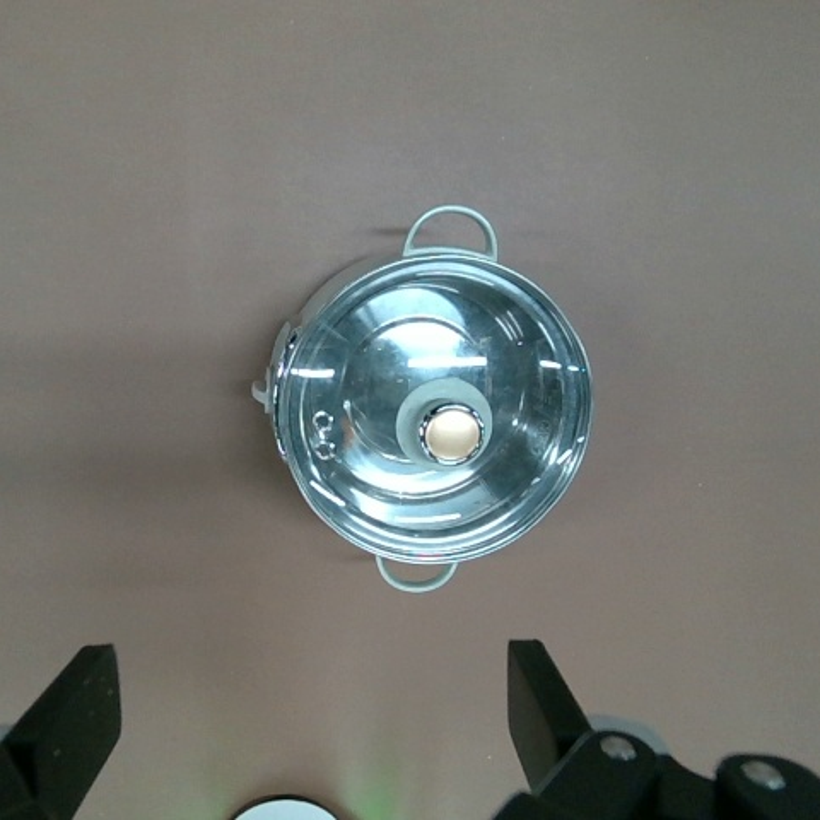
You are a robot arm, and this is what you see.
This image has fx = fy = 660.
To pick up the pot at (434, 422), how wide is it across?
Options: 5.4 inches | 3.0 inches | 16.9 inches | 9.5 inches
9.5 inches
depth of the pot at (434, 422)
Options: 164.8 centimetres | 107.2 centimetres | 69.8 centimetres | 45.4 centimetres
45.4 centimetres
